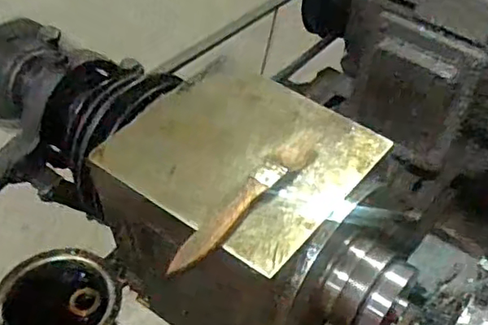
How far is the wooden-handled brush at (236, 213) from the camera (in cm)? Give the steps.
Edge pixels: (166, 272), (302, 146)
Physical size across the view ≈ 12.6 cm
Size in the image = √((302 − 166)² + (272 − 146)²) = 185 px
Focal length ≈ 580 px
Distance = focal length × physical size ÷ size in the image = 580 × 12.6 ÷ 185 = 39.5 cm
